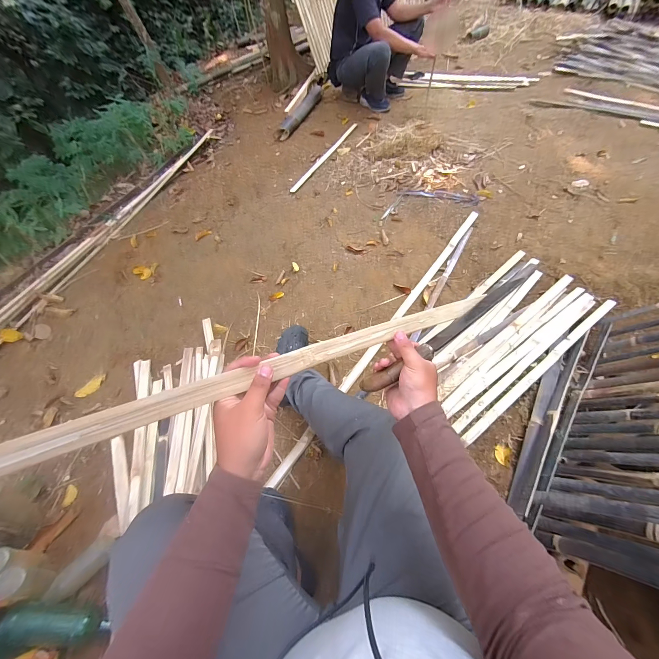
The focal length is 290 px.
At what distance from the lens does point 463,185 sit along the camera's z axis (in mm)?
1610

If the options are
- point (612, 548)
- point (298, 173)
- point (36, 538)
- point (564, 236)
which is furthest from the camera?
point (298, 173)

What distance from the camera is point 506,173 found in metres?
1.692

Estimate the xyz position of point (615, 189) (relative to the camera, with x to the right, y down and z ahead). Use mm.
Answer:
(1537, -752, 1585)

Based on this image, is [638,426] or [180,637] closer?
[180,637]

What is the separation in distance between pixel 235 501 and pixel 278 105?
2.784m

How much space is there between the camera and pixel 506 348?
1.091 metres

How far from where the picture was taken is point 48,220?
166.1cm

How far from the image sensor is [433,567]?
445mm

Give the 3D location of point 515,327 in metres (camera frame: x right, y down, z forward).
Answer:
(0.722, -0.008, 1.143)

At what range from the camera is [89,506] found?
35.84 inches

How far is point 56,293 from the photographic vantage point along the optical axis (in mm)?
1424

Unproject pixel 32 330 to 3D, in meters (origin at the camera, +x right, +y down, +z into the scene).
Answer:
(-1.326, 0.005, 1.317)

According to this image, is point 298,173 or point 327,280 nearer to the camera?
point 327,280

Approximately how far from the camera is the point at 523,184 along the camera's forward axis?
1642mm

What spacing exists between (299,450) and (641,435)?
0.907 m

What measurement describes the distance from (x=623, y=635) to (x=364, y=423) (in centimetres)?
94.1

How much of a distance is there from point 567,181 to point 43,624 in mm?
2658

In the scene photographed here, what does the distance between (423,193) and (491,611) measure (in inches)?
66.81

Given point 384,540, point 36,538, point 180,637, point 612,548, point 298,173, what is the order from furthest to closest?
1. point 298,173
2. point 36,538
3. point 612,548
4. point 384,540
5. point 180,637

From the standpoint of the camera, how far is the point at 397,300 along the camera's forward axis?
1223mm

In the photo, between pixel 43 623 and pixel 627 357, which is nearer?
pixel 43 623

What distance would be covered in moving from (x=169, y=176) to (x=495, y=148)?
204.1 cm
